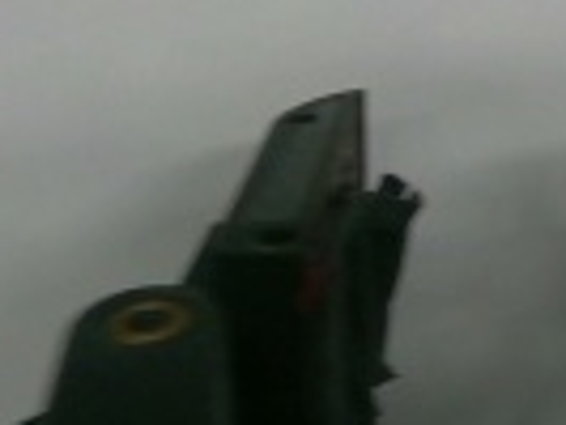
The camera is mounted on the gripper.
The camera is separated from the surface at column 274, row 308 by 7.8 centimetres.
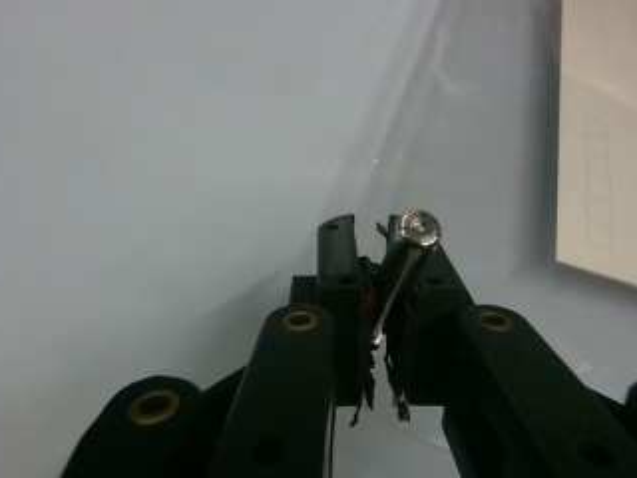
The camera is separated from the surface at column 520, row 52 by 21.3 centimetres.
